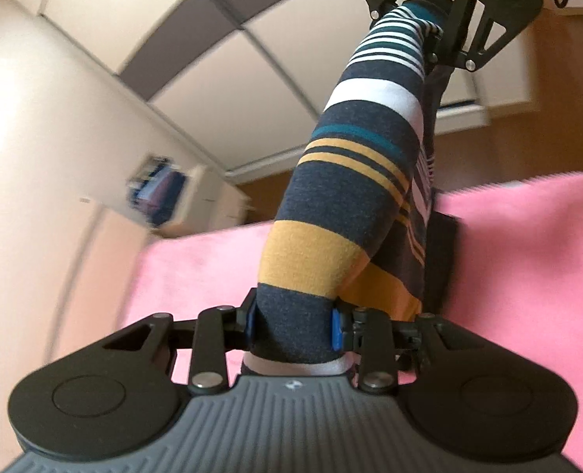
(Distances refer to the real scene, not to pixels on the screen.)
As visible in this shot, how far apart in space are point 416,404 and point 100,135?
1.963 m

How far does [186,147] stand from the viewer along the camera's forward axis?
1968mm

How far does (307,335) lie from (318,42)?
141.8 centimetres

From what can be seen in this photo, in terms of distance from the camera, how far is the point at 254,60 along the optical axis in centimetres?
132.6

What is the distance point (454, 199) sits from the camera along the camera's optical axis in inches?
24.03

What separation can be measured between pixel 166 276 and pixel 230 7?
1325 millimetres

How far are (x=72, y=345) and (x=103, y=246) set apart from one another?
0.598 meters

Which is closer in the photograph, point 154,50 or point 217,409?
point 217,409

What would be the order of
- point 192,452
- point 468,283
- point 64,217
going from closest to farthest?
1. point 192,452
2. point 468,283
3. point 64,217

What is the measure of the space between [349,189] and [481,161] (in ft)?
4.563

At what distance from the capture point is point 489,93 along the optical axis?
106.3cm

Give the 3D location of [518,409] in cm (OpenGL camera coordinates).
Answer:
(5.0, -3.8, -4.1)

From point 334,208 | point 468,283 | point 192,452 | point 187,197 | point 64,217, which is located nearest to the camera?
point 192,452

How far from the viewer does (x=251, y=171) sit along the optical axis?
2.218 meters

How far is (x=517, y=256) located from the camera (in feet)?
1.516

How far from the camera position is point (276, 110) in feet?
5.367

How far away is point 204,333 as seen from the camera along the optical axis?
3.40 inches

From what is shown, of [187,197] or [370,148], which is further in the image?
[187,197]

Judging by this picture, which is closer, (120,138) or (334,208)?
(334,208)

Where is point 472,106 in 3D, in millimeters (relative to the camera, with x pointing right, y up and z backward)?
(904, 653, -1148)

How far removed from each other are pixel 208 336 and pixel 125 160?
1.884m

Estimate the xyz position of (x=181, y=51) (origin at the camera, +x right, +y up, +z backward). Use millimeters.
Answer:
(-617, 1024, -1294)

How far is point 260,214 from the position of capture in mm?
2006
